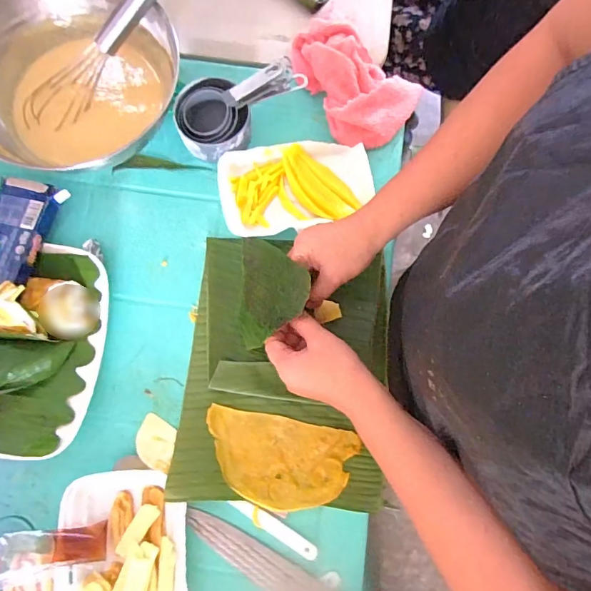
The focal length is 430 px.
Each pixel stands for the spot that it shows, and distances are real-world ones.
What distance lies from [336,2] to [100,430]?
2.051 feet

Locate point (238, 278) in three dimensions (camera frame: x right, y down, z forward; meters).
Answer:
(-0.069, -0.020, 0.512)

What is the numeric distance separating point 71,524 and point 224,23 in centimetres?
63.8

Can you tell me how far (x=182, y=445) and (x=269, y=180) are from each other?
0.325 metres

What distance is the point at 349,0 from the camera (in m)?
0.587

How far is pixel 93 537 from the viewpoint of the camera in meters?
0.442

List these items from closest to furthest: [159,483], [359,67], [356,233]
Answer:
[356,233] < [159,483] < [359,67]

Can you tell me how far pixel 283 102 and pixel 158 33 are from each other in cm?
16.7

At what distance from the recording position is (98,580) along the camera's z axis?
0.431 m

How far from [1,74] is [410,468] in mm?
623

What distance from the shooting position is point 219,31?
0.582 m

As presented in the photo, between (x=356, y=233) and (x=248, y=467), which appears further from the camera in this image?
(x=248, y=467)

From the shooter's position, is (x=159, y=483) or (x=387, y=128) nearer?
(x=159, y=483)

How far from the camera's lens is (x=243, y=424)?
1.571 ft

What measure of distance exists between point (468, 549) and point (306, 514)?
22.3 centimetres

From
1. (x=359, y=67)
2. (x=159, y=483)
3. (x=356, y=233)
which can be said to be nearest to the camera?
(x=356, y=233)

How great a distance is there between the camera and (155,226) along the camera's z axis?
530 millimetres

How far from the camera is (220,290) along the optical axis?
504mm

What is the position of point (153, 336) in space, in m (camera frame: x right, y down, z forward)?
(-0.167, 0.048, 0.501)

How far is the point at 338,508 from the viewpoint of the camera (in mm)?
467

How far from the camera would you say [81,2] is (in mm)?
514

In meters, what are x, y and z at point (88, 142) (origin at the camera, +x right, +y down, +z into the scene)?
(-0.259, -0.192, 0.535)

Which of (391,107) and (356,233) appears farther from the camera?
(391,107)
